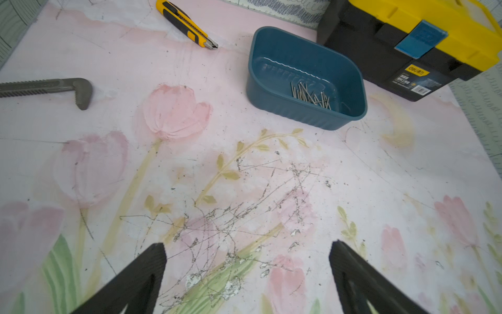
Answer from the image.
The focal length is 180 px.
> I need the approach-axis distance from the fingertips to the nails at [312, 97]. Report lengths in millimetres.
348 millimetres
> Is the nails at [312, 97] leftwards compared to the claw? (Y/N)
N
